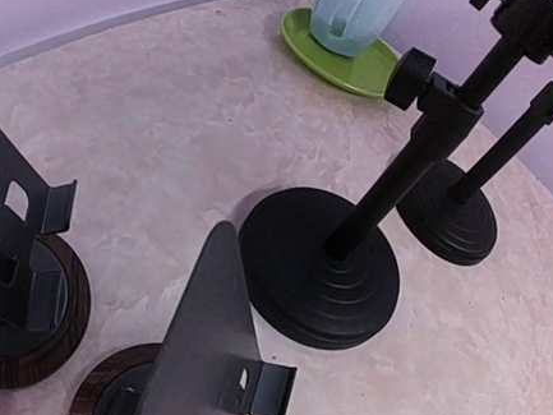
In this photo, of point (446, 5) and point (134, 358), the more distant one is point (446, 5).
